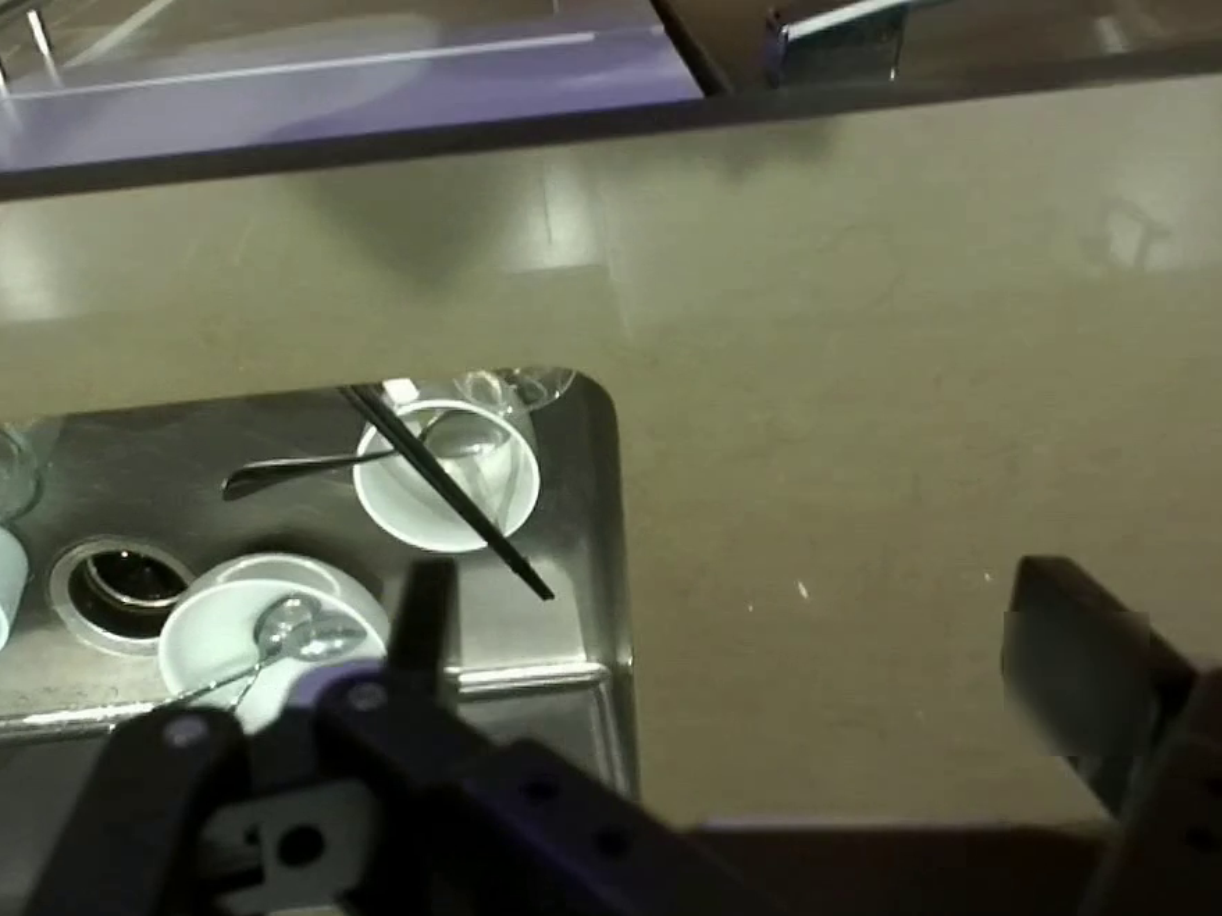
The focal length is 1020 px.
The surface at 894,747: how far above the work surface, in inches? 0.0 inches
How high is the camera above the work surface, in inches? 15.1 inches
